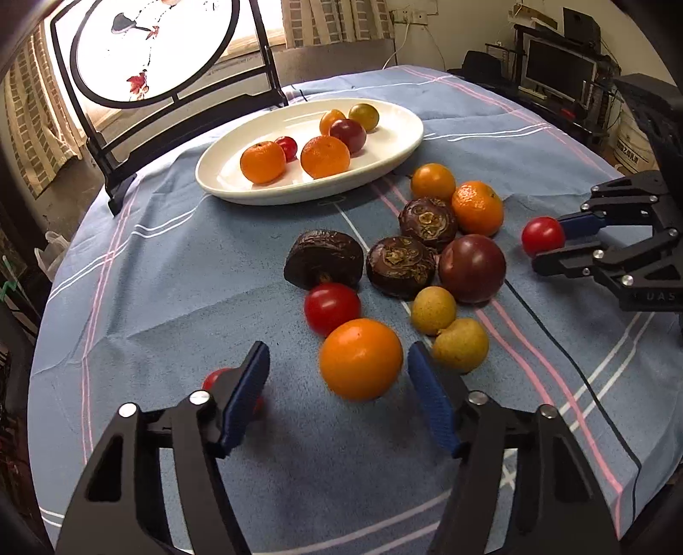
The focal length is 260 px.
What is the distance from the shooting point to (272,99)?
0.375m

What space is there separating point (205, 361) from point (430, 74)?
74.3 centimetres

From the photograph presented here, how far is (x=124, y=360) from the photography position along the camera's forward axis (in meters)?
0.143

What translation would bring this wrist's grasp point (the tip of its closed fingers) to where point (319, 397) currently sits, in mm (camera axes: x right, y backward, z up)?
(-9, 5, -25)

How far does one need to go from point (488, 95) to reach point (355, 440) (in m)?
0.602

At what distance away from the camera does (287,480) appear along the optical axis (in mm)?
100

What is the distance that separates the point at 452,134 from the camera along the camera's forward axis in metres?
0.282

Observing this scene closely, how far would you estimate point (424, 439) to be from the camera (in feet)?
0.343

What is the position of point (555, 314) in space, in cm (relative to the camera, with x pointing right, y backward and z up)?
(14.2, -12.7, -2.2)

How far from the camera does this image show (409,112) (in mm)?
257

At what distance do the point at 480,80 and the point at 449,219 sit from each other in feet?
4.082

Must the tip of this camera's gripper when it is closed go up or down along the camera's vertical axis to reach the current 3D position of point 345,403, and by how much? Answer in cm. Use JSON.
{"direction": "down", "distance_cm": 2.7}

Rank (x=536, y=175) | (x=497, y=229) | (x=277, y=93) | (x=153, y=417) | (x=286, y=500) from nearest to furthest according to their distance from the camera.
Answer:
(x=153, y=417) < (x=286, y=500) < (x=497, y=229) < (x=536, y=175) < (x=277, y=93)

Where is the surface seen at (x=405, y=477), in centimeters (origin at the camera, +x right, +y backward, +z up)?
(3.2, -9.4, -9.2)

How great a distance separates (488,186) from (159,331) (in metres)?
0.266

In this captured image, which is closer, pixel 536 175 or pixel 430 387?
pixel 430 387

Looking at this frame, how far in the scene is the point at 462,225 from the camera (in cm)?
17.0

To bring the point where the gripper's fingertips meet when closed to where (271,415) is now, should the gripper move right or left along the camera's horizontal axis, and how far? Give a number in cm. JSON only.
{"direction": "left", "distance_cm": 3.5}

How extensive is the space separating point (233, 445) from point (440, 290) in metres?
0.120

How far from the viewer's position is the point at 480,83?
83.7cm

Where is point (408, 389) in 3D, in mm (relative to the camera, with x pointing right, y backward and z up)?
(36, -121, -55)

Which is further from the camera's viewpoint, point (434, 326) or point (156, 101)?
point (156, 101)

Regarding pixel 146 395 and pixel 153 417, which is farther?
pixel 146 395

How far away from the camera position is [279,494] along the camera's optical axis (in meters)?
0.095

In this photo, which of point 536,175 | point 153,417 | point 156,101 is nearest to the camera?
point 153,417

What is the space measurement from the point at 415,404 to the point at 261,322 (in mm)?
102

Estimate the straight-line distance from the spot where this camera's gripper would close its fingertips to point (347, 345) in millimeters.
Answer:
22
